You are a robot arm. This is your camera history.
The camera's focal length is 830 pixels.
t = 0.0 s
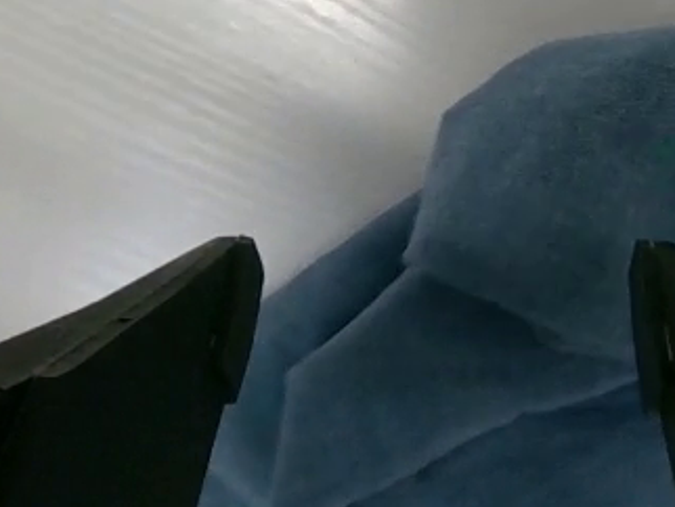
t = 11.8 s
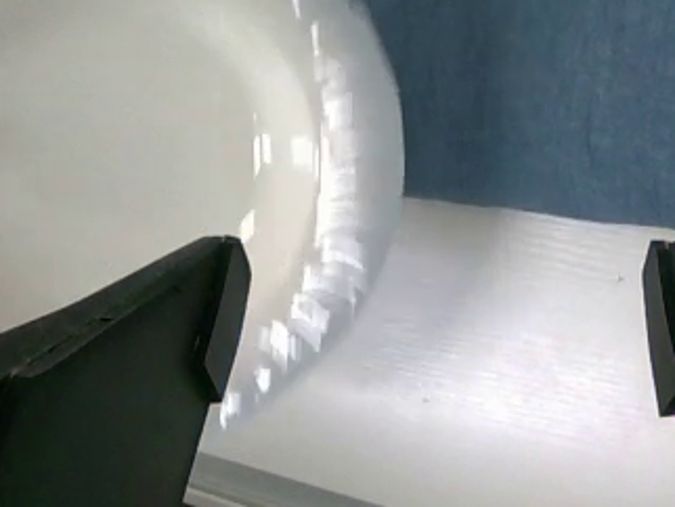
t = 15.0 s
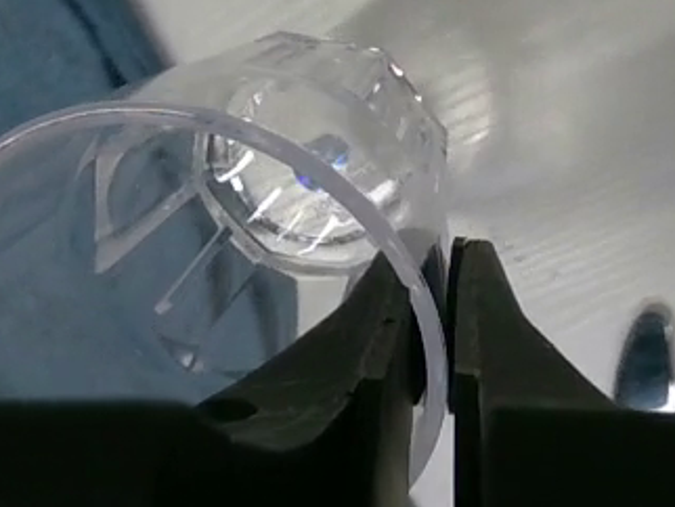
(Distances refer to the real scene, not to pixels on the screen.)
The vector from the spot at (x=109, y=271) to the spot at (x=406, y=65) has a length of 9.8 centimeters.
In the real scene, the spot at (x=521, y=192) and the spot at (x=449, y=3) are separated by 5.6 centimeters, point to point.
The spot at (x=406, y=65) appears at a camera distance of 22.8 centimeters.
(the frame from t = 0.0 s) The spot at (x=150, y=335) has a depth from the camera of 11.5 centimeters.
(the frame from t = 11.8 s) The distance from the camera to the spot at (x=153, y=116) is 29.7 centimeters.
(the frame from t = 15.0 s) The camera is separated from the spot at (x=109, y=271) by 18.2 centimeters.
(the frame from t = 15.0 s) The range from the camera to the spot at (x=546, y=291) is 23.4 centimeters.
